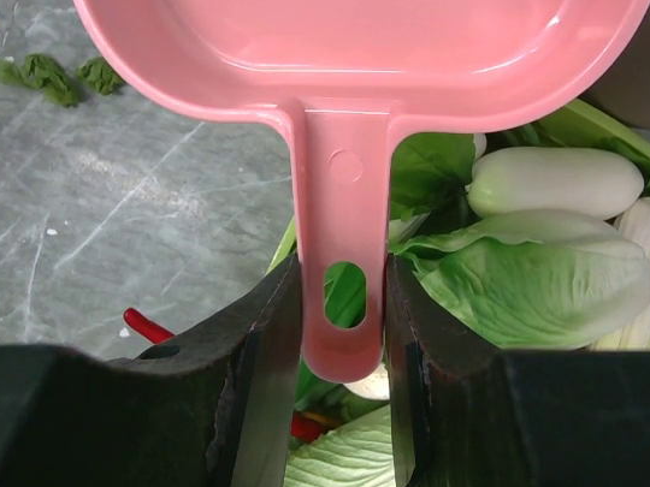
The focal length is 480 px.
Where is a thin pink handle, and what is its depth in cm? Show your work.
Location: (341, 149)
Edge pixels: (299, 245), (385, 240)
Size in pixels = sqrt((385 - 299)^2 + (245 - 240)^2) = 86 px
Real size ≈ 2.4 cm
Distance from the camera = focal length * real size / size in pixels = 480 * 2.4 / 86 = 13.4 cm
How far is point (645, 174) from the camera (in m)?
0.335
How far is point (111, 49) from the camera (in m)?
0.115
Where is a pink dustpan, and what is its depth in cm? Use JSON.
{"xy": [356, 36], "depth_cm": 13.2}
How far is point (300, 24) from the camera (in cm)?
13.3
